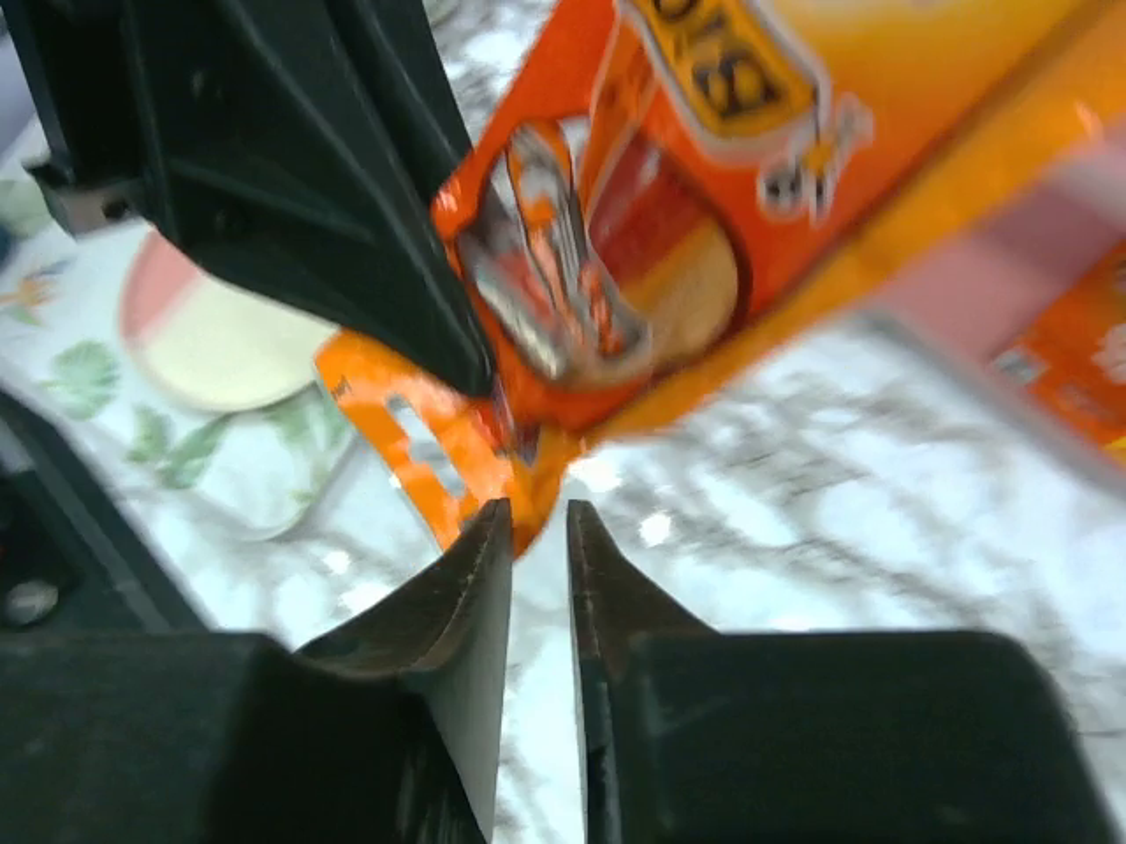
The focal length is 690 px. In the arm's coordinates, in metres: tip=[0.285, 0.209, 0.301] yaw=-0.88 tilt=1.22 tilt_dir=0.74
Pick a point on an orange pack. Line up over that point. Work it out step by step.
Orange pack: pixel (678, 157)
Spot straight below the gripper: (539, 516)
Offset right in the image ≈ 0.032 m
Offset up in the image ≈ 0.033 m
Image right, in the arm's axes = (cos(yaw), sin(yaw)) = (cos(-0.88), sin(-0.88)) = (0.637, -0.771)
Image up, in the arm's axes = (-sin(yaw), cos(yaw)) = (0.771, 0.637)
Move = offset right × image right + offset up × image up = 0.032 × (0.637, -0.771) + 0.033 × (0.771, 0.637) = (0.046, -0.004) m
Target = tip + move = (0.285, 0.209) + (0.046, -0.004) = (0.331, 0.205) m
Length of the move = √(0.046² + (-0.004)²) = 0.046 m
Already lined up (within 0.02 m)? 0.046 ≥ 0.02, so no
